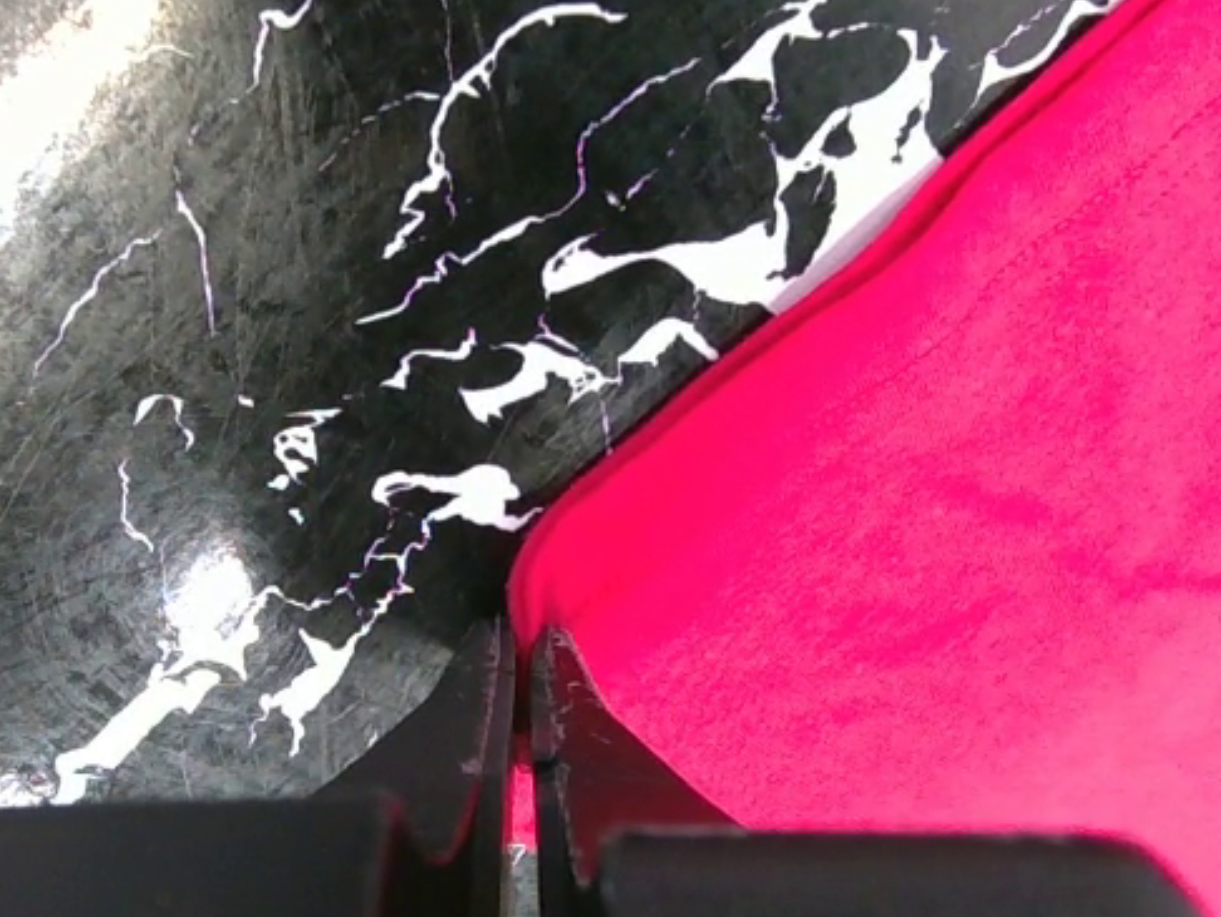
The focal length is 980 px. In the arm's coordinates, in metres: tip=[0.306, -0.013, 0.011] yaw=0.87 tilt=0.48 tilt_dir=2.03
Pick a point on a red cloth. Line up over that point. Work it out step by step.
Red cloth: at (973, 553)
Spot straight below the gripper: (526, 658)
Offset right in the picture ≈ 0.075 m
Offset up in the picture ≈ 0.010 m
Picture right, in the arm's axes = (cos(yaw), sin(yaw)) = (cos(0.87), sin(0.87)) = (0.645, 0.764)
Picture up, in the arm's axes = (-sin(yaw), cos(yaw)) = (-0.764, 0.645)
Move = offset right × picture right + offset up × picture up = 0.075 × (0.645, 0.764) + 0.010 × (-0.764, 0.645) = (0.041, 0.064) m
New position = tip + move = (0.306, -0.013) + (0.041, 0.064) = (0.347, 0.051) m
Length of the move = √(0.041² + 0.064²) = 0.076 m
Already lined up (within 0.02 m)? 0.076 ≥ 0.02, so no
